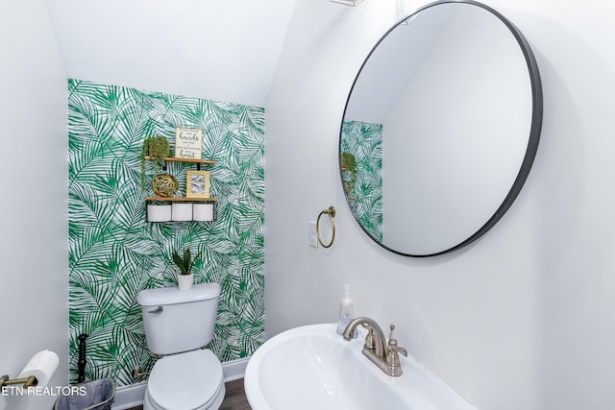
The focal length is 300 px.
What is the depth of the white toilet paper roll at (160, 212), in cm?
182.0
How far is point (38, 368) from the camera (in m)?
0.97
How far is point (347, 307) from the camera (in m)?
1.12
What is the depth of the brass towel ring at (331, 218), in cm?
131.4
